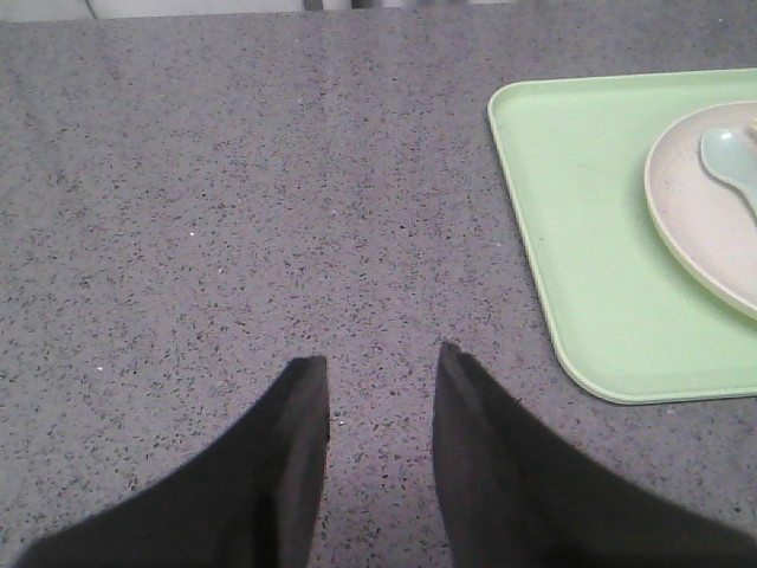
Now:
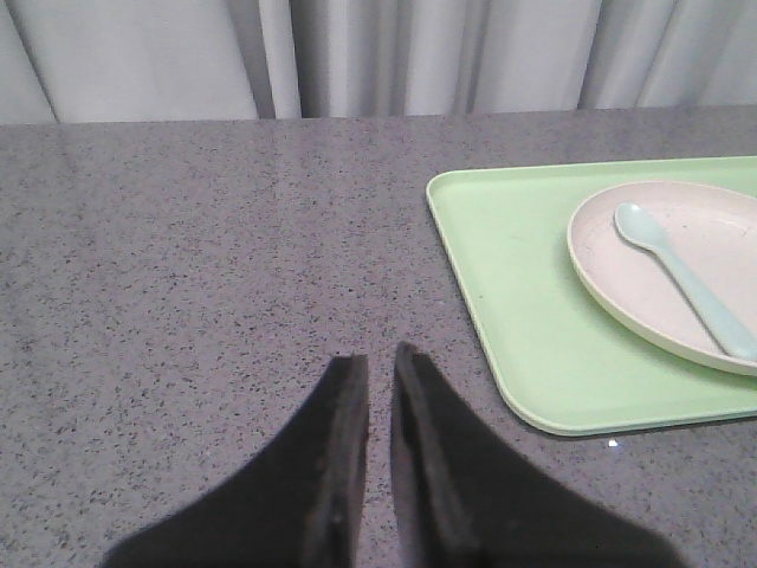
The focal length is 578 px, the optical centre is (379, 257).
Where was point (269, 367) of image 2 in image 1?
[319, 313]
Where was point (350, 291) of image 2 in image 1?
[402, 228]
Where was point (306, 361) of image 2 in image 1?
[357, 307]
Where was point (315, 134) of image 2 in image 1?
[366, 30]
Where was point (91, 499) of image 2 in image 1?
[156, 444]
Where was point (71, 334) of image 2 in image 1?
[126, 269]
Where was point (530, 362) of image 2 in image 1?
[590, 317]
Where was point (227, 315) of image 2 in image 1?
[277, 253]
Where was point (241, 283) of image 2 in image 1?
[290, 216]
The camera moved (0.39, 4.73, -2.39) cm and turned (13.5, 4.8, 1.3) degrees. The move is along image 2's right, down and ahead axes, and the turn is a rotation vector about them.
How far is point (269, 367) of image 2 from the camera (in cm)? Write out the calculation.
In image 1: (319, 313)
Lens distortion: small
With the camera's turn undone = (319, 313) rotated by (-13.5, -4.8, -1.3) degrees = (268, 460)
Shift in y = 460 - 367 = 93 px
Pixels from centre = 460 - 257 = 203 px
Depth = (focal length * move down - pixels from centre * move ahead) / shift = (578 * 4.73 - 203 * (-2.39)) / 93 = (2733.94 - (-485.17)) / 93 = 3219.11 / 93 = 34.6 cm
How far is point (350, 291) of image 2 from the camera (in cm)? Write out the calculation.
In image 1: (402, 228)
Lens distortion: small
With the camera's turn undone = (402, 228) rotated by (-13.5, -4.8, -1.3) degrees = (354, 366)
Shift in y = 366 - 291 = 75 px
Pixels from centre = 366 - 257 = 109 px
Depth = (focal length * move down - pixels from centre * move ahead) / shift = (578 * 4.73 - 109 * (-2.39)) / 75 = (2733.94 - (-260.51)) / 75 = 2994.45 / 75 = 39.9 cm
